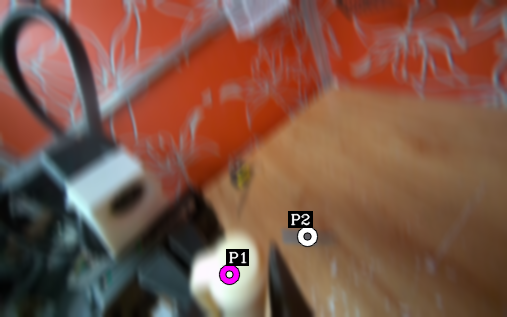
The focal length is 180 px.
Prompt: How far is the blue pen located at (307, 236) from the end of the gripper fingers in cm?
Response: Roughly 34.3 cm

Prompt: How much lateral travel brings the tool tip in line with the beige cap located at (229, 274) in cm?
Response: 0.6 cm left

